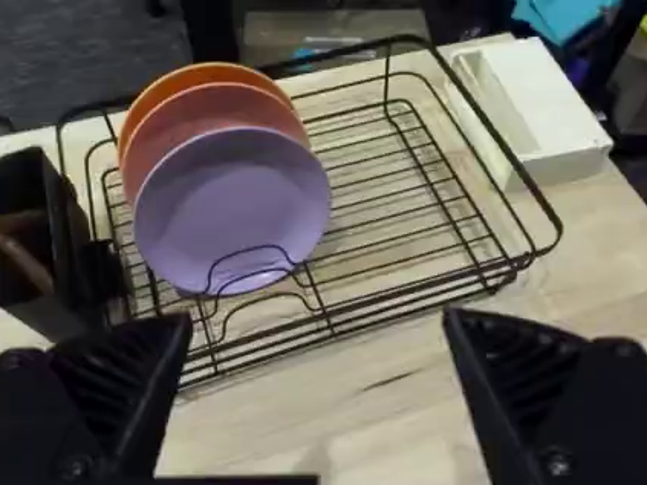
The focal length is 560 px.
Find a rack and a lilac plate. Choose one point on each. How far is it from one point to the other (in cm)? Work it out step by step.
Rack: pixel (427, 199), depth ≈ 61.2 cm
Lilac plate: pixel (234, 207), depth ≈ 50.4 cm
Difference across the image ≈ 19.7 cm
Depth difference = 61.2 - 50.4 = 10.8 cm
Straight-line distance = √(difference across the image² + depth difference²) = √(19.7² + 10.8²) = 22.5 cm
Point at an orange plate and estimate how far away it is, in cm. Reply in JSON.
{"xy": [196, 92], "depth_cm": 45.9}
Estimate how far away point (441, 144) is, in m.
0.654
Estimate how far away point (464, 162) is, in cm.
63.9
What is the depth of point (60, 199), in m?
0.475
